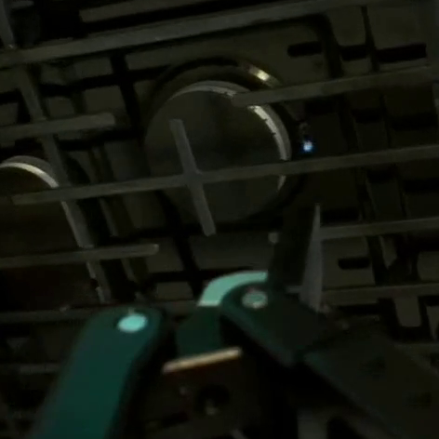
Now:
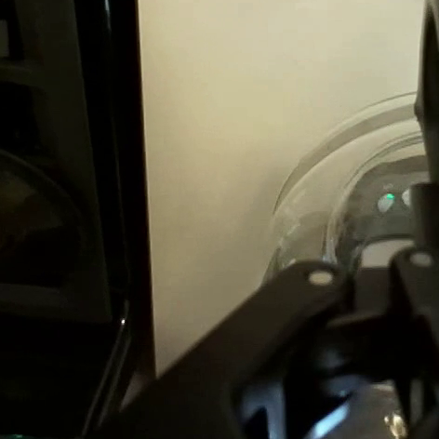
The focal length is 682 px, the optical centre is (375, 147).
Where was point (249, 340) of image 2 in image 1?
on the gripper
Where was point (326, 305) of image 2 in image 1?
on the gripper
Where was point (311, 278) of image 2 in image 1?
on the gripper
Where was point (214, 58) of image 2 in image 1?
out of view
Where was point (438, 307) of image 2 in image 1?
on the gripper
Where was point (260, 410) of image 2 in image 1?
on the gripper
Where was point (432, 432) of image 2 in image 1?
on the gripper
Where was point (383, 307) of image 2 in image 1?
on the gripper
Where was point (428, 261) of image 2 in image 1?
on the gripper
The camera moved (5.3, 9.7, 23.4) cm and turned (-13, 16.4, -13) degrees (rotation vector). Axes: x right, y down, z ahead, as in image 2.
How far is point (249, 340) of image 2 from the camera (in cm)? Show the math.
Same point in image 1: it moves with the camera, so can't triangulate
Depth by eye ≈ 10.2 cm
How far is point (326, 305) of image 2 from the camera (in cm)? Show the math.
Same point in image 1: it moves with the camera, so can't triangulate
Depth by eye ≈ 11.2 cm
